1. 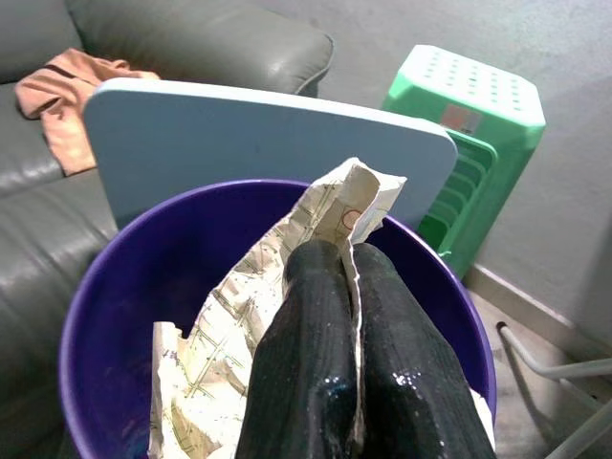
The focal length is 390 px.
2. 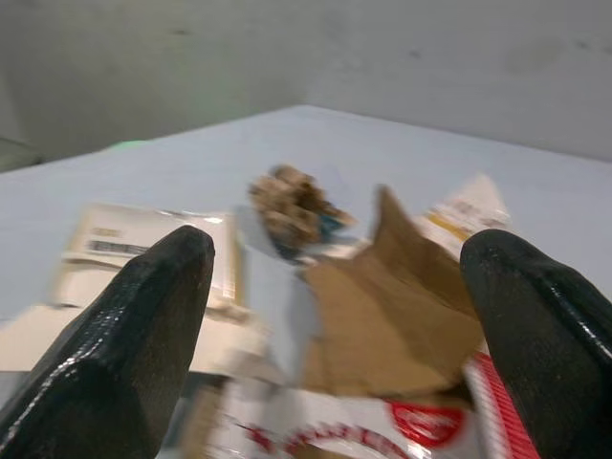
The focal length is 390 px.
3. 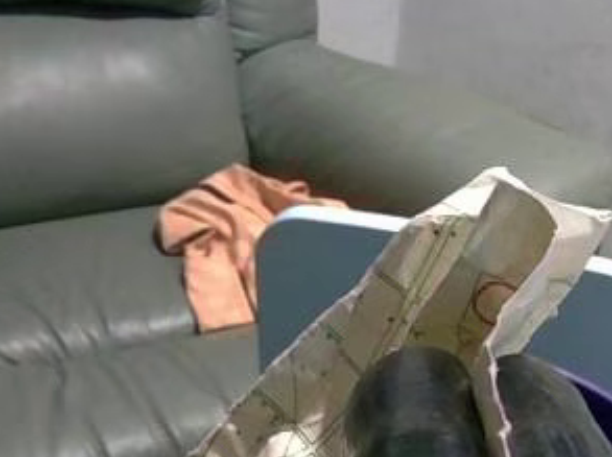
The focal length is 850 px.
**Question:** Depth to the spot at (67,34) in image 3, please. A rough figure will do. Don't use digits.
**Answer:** one hundred eight centimetres

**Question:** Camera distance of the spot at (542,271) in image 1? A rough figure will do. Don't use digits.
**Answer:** one hundred three centimetres

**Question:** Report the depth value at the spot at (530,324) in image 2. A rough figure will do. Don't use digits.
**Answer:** seven centimetres

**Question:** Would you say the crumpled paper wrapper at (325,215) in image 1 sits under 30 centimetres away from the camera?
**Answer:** yes

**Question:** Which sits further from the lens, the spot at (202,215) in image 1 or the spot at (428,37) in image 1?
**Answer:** the spot at (428,37) in image 1

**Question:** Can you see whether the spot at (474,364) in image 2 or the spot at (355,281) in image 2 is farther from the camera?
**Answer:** the spot at (355,281) in image 2

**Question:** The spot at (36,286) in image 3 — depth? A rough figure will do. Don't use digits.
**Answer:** eighty-nine centimetres

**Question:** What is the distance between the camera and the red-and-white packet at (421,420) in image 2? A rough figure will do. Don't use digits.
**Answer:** sixteen centimetres

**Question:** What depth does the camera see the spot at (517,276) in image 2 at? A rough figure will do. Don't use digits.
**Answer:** eight centimetres

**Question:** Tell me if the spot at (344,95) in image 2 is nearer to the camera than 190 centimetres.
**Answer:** yes

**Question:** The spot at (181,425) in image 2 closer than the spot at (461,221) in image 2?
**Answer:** yes

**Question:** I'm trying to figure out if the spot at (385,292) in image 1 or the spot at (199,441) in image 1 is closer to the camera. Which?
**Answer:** the spot at (385,292) in image 1

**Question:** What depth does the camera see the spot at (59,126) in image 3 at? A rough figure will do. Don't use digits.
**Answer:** one hundred four centimetres

